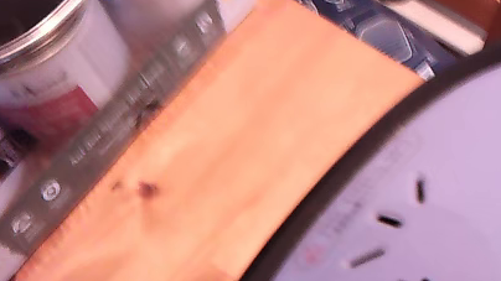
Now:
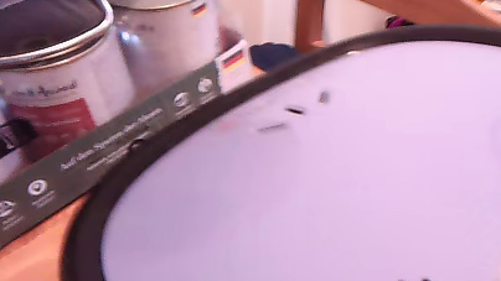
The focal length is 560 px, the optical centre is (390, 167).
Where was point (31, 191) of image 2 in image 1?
[47, 197]
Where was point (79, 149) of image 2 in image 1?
[87, 139]
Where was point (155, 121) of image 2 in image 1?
[160, 82]
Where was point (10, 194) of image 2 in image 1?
[25, 207]
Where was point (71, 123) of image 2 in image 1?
[70, 114]
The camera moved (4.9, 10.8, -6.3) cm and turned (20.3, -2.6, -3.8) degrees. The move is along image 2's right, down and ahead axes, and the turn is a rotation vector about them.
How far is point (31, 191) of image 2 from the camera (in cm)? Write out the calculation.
Same point in image 1: (47, 197)
Lens distortion: small
Without the rotation = (47, 197) rotated by (-20.3, 2.6, 3.8) degrees = (48, 381)
Disparity in y = 381 - 191 = 190 px
Pixels from centre = 381 - 167 = 214 px
Depth = (focal length * move down - pixels from centre * move ahead) / disparity = (560 * 10.8 - 214 * (-6.3)) / 190 = (6048 - (-1348.2)) / 190 = 7396.2 / 190 = 38.9 cm
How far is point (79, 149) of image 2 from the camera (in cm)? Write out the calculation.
Same point in image 1: (87, 139)
Lens distortion: small
Without the rotation = (87, 139) rotated by (-20.3, 2.6, 3.8) degrees = (104, 321)
Disparity in y = 321 - 149 = 172 px
Pixels from centre = 321 - 167 = 154 px
Depth = (focal length * move down - pixels from centre * move ahead) / disparity = (560 * 10.8 - 154 * (-6.3)) / 172 = (6048 - (-970.2)) / 172 = 7018.2 / 172 = 40.8 cm
